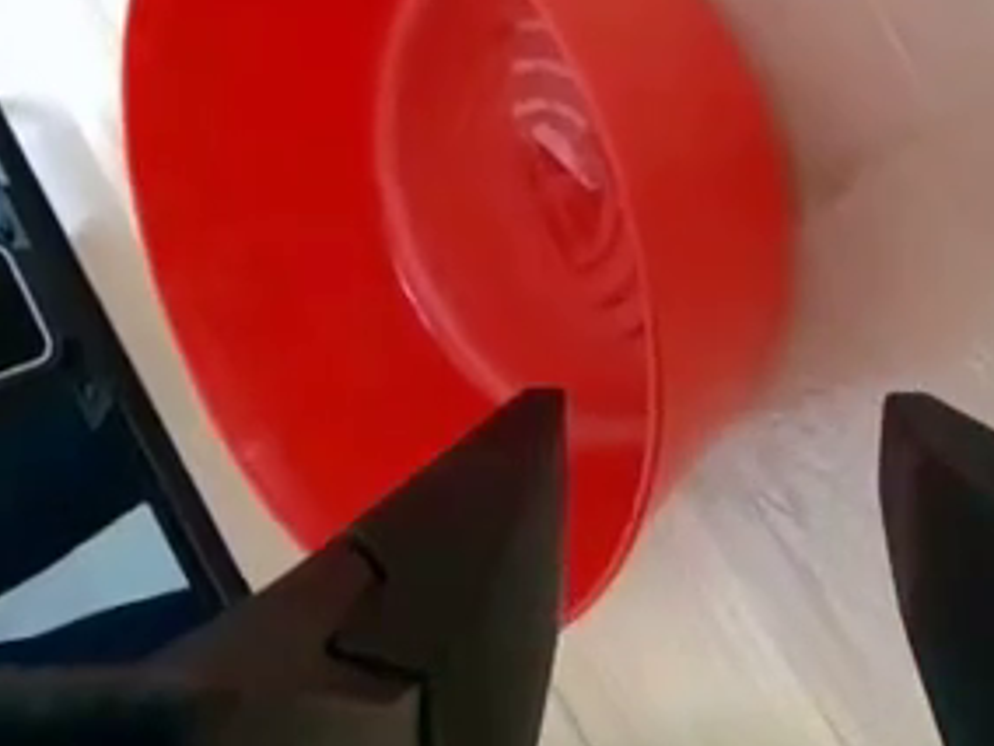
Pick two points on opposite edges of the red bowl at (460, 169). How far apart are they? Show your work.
Actual size ~ 10.8 cm
Opposite edges: (127, 132), (786, 308)
Apparent size = sqrt((786 - 127)**2 + (308 - 132)**2) = 682 px
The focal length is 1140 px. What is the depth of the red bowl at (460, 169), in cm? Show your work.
Depth = focal length * actual size / apparent size = 1140 * 10.8 / 682 = 18.1 cm
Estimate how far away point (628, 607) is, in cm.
20.8
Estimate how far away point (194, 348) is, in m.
0.18
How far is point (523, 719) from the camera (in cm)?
8.5
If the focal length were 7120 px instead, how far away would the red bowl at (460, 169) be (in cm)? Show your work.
Depth = focal length * actual size / apparent size = 7120 * 10.8 / 682 = 112.8 cm
